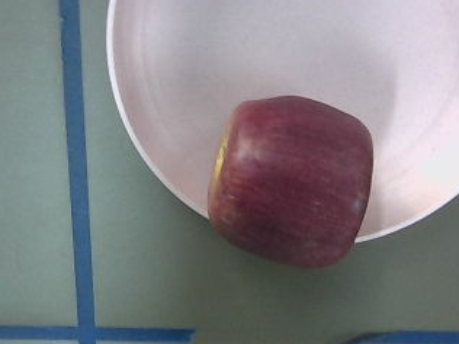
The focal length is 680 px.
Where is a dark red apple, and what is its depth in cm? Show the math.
Position in the image: (292, 169)
Opposite edges: (270, 259), (313, 101)
Apparent span = sqrt((313 - 270)^2 + (259 - 101)^2) = 164 px
Physical span ≈ 7.2 cm
Distance from the camera = focal length * physical span / apparent span = 680 * 7.2 / 164 = 29.9 cm
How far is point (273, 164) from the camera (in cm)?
27.8
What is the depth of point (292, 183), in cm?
27.7
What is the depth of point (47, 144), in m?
0.355
